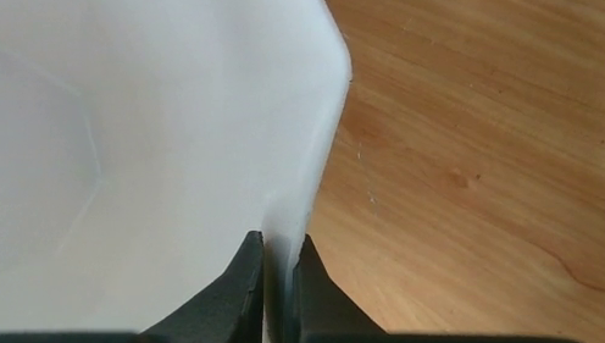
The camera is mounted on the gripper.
pixel [454, 194] distance from viewpoint (inches) = 8.7
pixel [364, 68] camera distance (inches) = 9.4
pixel [336, 313] observed depth (inches) = 3.5
point-to-point distance pixel [506, 112]–pixel [259, 274] (inches) = 5.4
